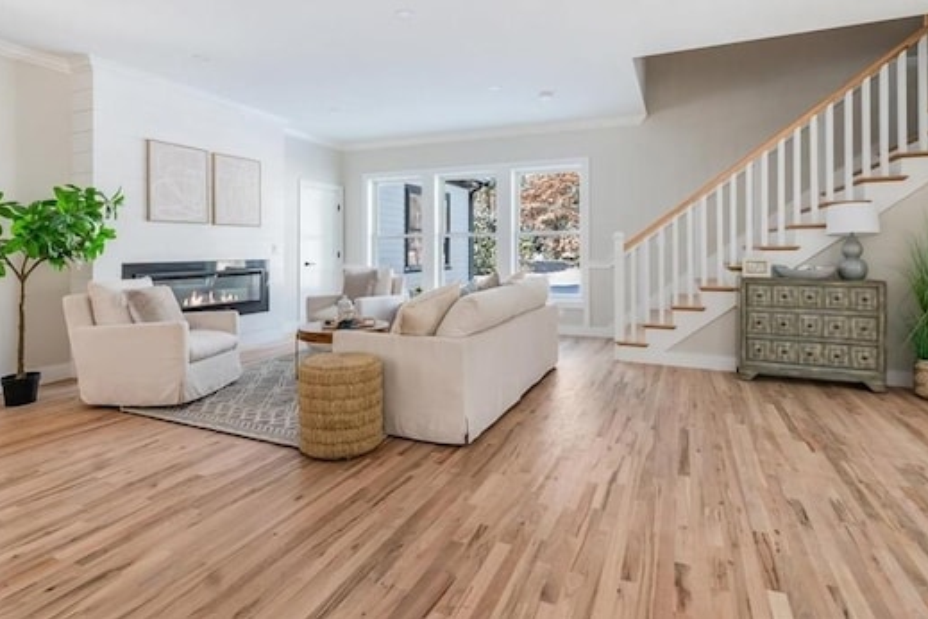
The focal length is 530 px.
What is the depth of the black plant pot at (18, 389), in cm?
374.2
